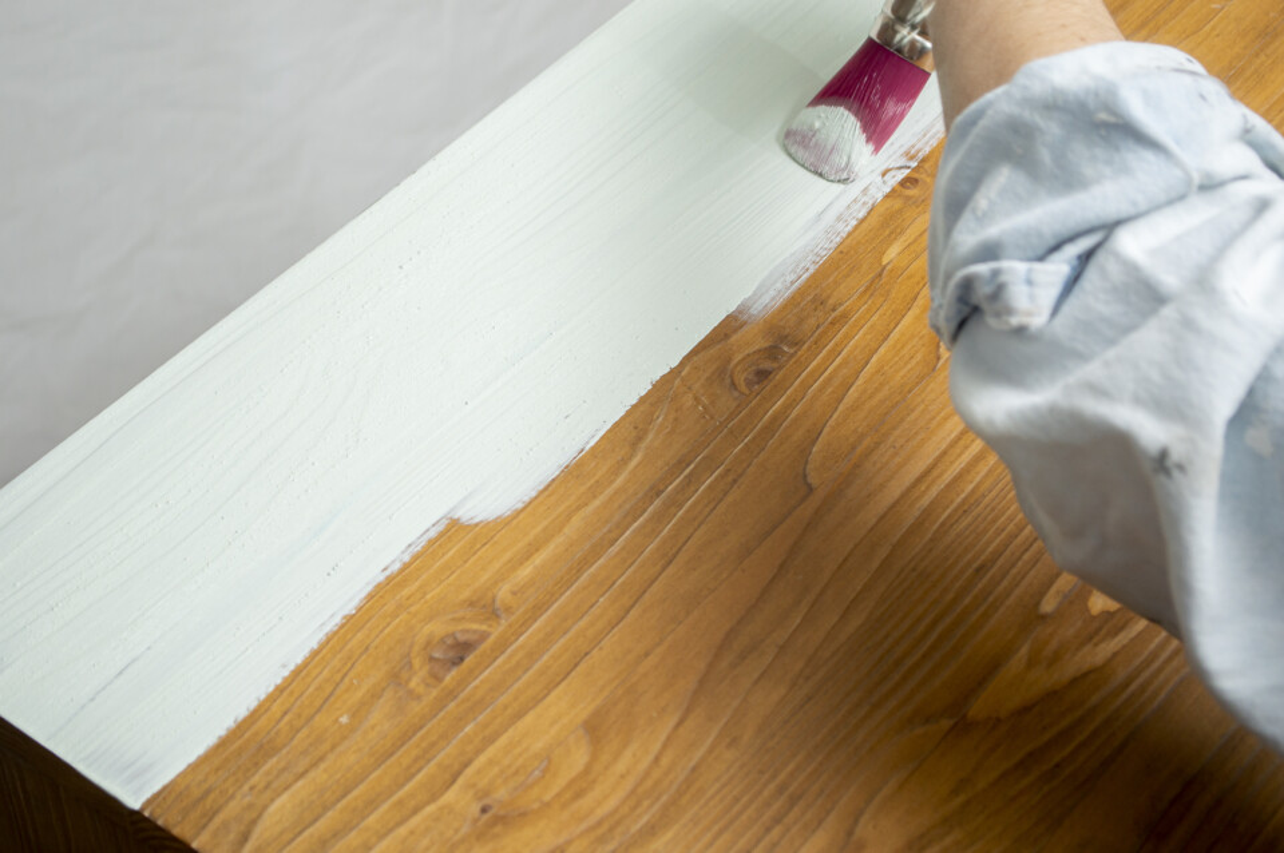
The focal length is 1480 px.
Check the length of the wood knot at (448, 646).
Options: 2.5 inches | 1.7 inches
1.7 inches
Work out how far the wood knot at (448, 646) is from the camera's viewpoint.
Options: 36.4 inches | 23.9 inches
23.9 inches
How wide is the wood knot at (448, 646), so I know how far to open the claw?
Options: 2.1 inches | 3.3 inches | 0.8 inches | 1.3 inches
0.8 inches
